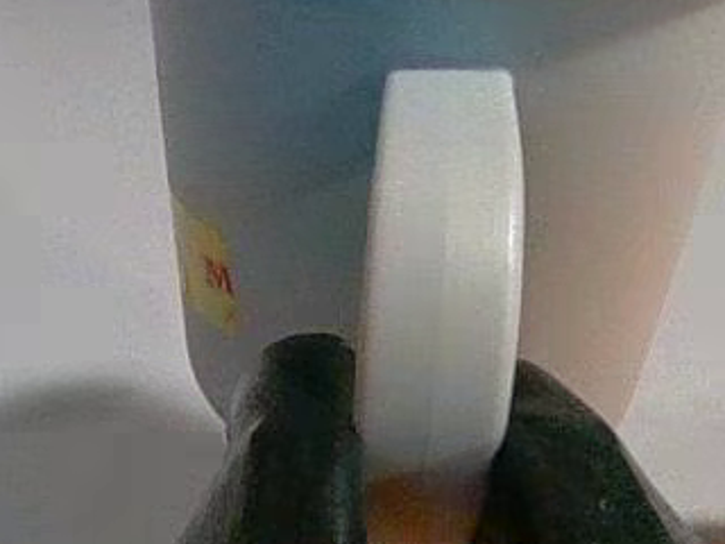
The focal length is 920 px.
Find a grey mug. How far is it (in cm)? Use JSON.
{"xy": [465, 78], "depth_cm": 9.4}
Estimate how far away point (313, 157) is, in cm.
11.0
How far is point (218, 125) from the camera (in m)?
0.120
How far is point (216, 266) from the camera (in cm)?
13.6
